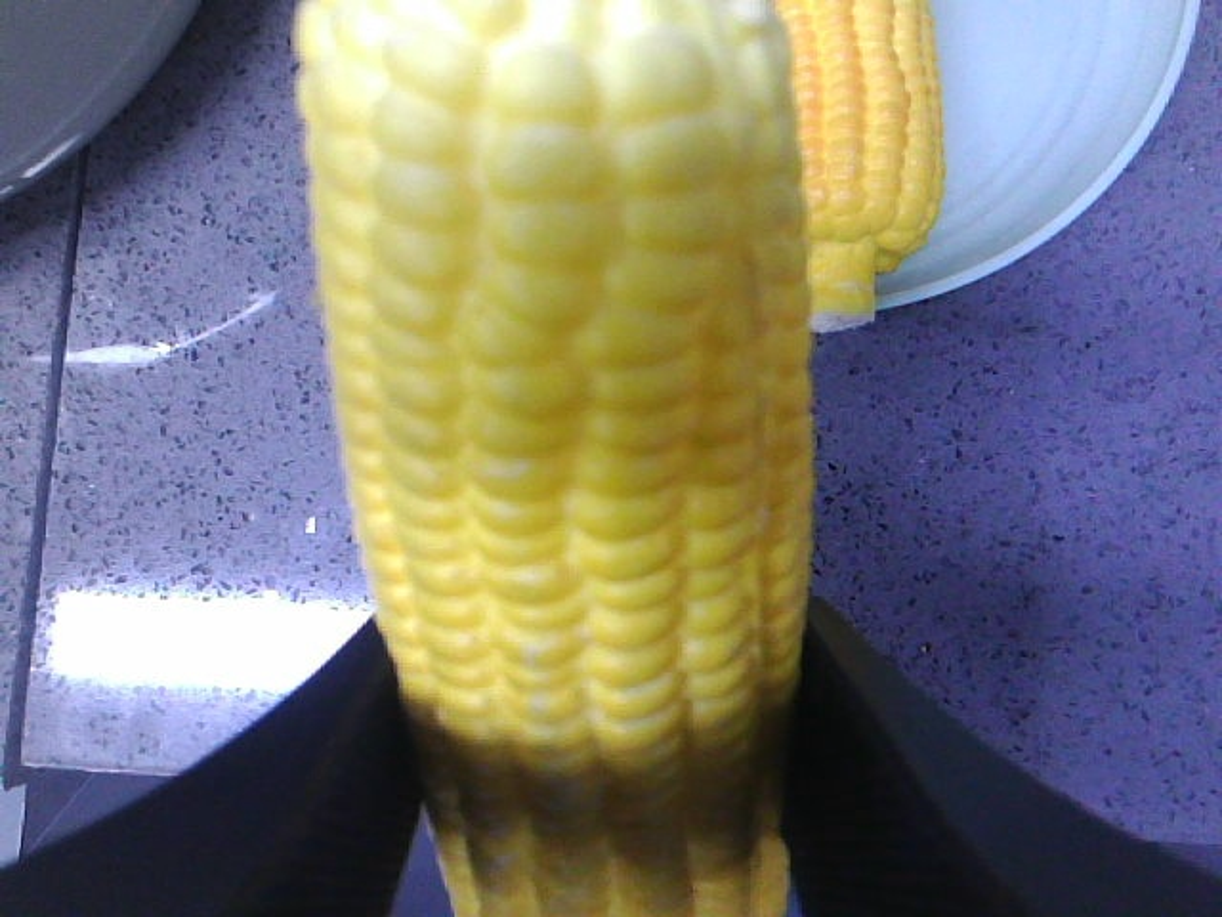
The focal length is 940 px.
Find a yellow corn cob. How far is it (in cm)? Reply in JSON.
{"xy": [558, 182], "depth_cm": 6.6}
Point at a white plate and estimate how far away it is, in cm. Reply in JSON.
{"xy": [1058, 86], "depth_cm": 24.4}
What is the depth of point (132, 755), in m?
0.24
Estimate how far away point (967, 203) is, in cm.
24.1
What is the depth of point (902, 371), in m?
0.24
